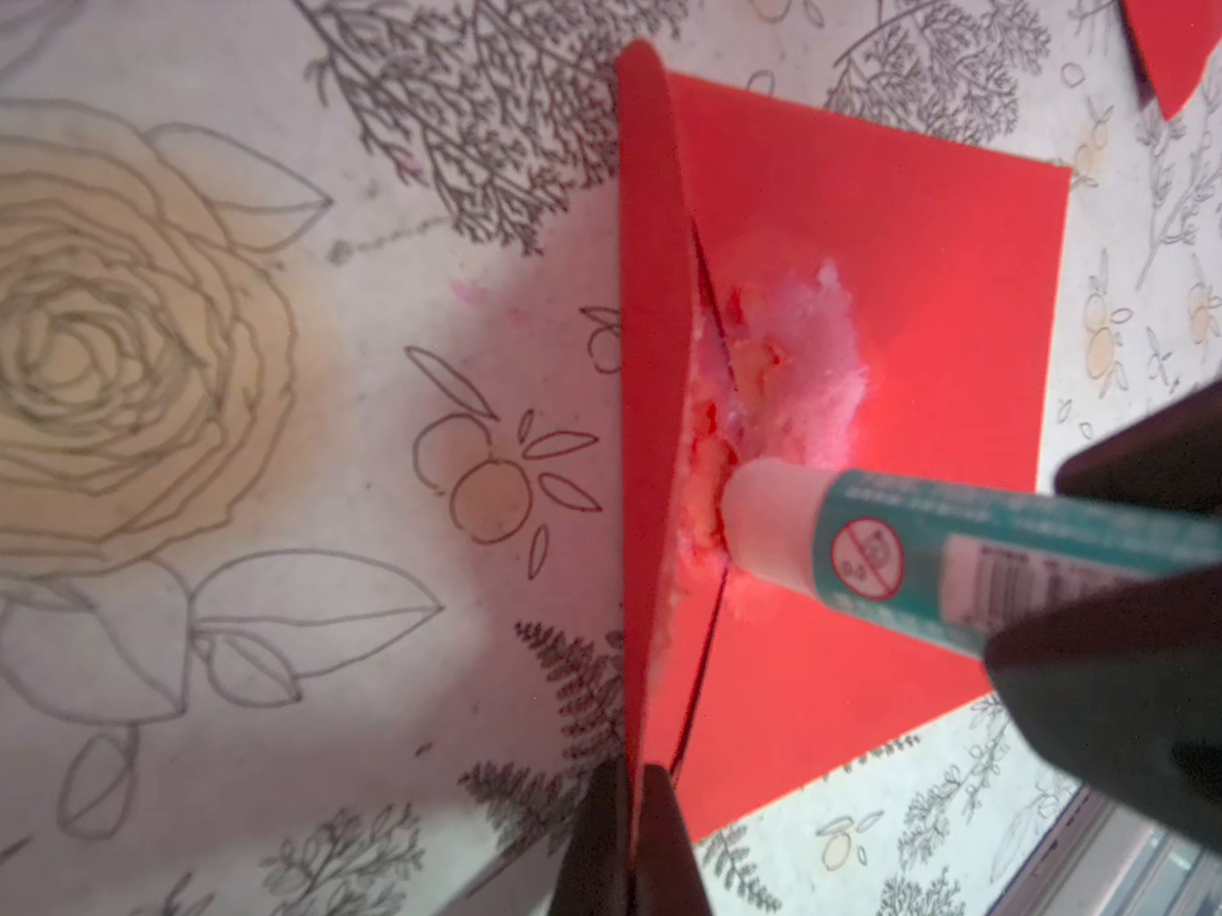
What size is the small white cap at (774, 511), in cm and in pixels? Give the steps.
True size ≈ 1.6 cm
Edge pixels: (762, 579), (784, 462)
Size in pixels = √((784 − 762)² + (579 − 462)²) = 119 px
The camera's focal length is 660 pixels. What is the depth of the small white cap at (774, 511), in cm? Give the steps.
Distance = focal length × true size ÷ size in pixels = 660 × 1.6 ÷ 119 = 8.9 cm
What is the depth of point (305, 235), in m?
0.070
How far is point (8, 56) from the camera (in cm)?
5.7
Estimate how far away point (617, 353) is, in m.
0.090
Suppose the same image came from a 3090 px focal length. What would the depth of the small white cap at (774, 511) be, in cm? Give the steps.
Distance = focal length × true size ÷ size in pixels = 3090 × 1.6 ÷ 119 = 41.5 cm
